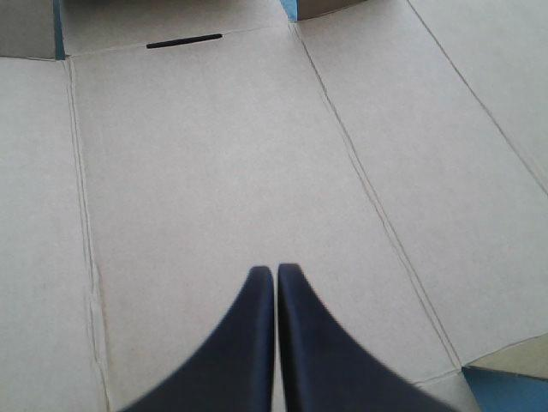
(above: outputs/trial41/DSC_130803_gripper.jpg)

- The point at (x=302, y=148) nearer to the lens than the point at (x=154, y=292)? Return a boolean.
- False
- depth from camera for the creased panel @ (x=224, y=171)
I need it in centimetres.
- 33.0 cm
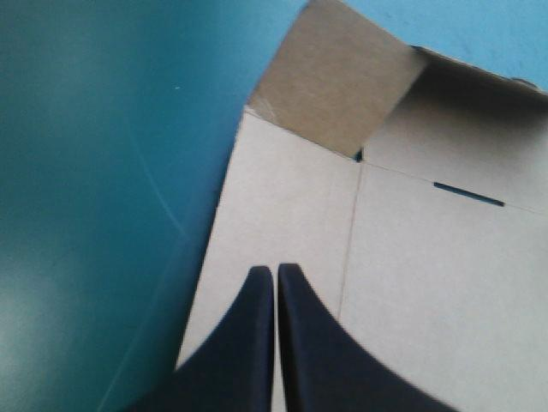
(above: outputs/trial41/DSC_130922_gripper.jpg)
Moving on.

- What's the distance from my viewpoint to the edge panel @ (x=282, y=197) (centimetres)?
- 30.1 cm
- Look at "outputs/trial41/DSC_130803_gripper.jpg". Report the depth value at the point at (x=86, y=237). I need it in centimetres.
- 29.6 cm
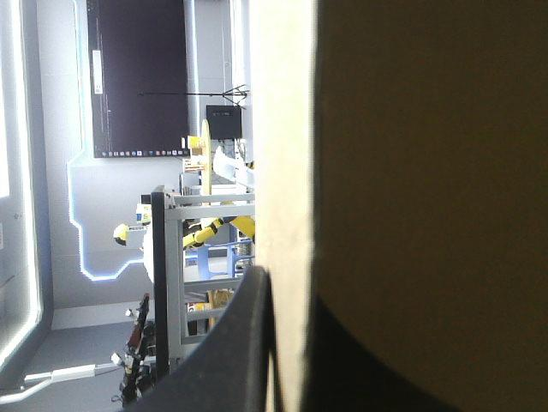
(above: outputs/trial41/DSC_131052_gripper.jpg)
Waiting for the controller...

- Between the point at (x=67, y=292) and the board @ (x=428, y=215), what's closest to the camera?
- The board @ (x=428, y=215)
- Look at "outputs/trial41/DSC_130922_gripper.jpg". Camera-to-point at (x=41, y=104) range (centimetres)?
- 28.4 cm
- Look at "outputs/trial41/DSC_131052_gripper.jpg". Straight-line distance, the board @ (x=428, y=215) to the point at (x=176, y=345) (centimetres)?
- 149.8 cm
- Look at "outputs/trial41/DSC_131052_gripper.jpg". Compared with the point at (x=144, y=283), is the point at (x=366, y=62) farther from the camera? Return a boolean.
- False
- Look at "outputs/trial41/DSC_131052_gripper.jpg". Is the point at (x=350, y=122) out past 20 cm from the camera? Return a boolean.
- False
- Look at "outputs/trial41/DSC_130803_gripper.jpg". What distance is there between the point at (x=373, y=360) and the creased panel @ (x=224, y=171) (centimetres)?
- 26.7 cm
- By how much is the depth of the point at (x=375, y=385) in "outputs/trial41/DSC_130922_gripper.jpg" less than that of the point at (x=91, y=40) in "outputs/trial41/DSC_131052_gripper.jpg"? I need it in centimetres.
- 411.2 cm
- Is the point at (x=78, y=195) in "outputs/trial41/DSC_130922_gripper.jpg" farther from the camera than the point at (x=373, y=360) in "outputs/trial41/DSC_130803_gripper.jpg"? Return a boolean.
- True
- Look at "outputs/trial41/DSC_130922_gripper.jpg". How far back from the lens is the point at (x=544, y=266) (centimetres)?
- 33.2 cm
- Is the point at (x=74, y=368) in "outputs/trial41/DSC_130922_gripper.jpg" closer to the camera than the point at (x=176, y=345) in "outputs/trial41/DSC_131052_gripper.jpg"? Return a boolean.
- True
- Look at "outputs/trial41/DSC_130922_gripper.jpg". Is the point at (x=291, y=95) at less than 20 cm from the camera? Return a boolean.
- False
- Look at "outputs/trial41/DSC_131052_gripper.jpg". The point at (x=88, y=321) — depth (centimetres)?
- 450.8 cm
